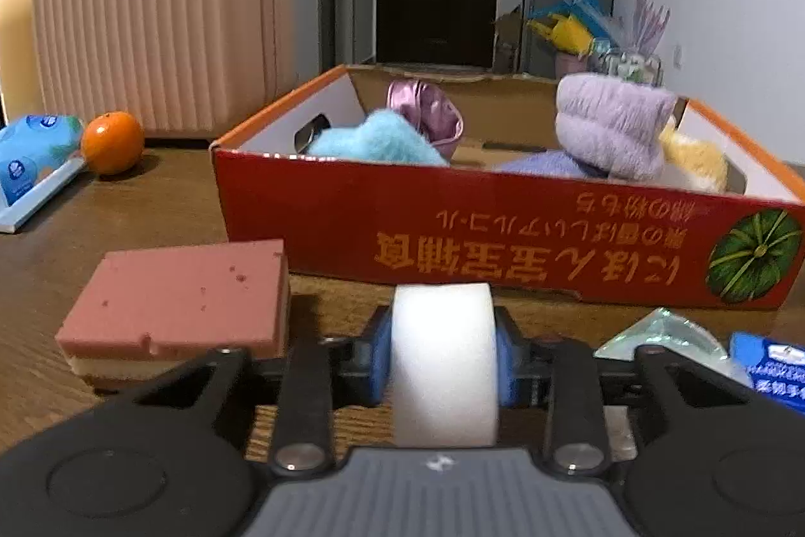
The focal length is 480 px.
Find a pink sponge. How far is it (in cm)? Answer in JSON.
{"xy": [180, 307], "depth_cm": 17.2}
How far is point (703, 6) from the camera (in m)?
1.342
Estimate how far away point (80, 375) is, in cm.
15.2
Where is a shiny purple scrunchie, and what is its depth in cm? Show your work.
Location: (425, 113)
Edge pixels: (393, 80), (460, 138)
Size in the image = √((460 − 393)² + (138 − 80)²) = 89 px
Real size ≈ 7.1 cm
Distance = focal length × real size ÷ size in the image = 480 × 7.1 ÷ 89 = 38.3 cm
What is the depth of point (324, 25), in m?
3.510
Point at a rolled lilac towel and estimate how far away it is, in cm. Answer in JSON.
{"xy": [613, 125], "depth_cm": 25.1}
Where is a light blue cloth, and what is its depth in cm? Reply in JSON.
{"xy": [377, 138], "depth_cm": 21.4}
